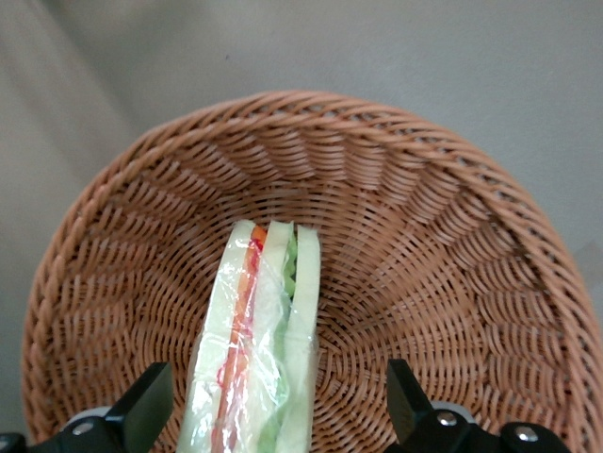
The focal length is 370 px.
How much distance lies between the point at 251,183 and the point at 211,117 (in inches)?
2.06

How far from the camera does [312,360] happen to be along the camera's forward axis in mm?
161

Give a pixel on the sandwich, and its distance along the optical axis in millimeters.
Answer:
(259,340), 156 millimeters

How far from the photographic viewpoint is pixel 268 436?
13.9cm

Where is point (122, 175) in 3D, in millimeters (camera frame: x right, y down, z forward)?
(-91, -28, 182)

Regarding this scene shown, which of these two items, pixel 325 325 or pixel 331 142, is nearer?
pixel 331 142

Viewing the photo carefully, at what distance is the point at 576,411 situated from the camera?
17.0 centimetres

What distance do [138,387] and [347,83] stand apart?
0.194 m

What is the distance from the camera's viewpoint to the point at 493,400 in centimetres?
21.0

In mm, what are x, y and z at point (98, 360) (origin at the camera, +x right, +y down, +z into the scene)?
(-126, 78, 222)

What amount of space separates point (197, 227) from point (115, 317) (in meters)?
0.076

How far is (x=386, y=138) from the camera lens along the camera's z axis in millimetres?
168

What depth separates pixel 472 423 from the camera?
0.098m

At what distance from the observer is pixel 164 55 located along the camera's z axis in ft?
0.765

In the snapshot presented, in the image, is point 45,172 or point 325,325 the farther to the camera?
point 45,172

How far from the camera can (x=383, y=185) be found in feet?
0.672

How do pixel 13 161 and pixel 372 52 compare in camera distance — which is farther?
pixel 13 161

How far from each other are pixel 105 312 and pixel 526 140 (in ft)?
0.902

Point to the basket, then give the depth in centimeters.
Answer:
(451, 245), 20.8 centimeters
